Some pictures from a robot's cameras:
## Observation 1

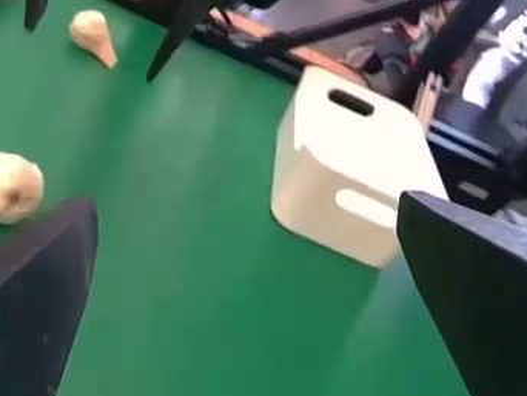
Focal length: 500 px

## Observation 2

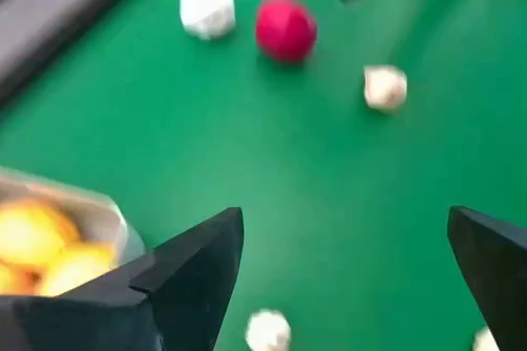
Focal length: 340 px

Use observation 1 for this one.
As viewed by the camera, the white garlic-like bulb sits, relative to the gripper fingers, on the left.
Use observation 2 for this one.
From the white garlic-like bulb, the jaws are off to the left as seen in the photo.
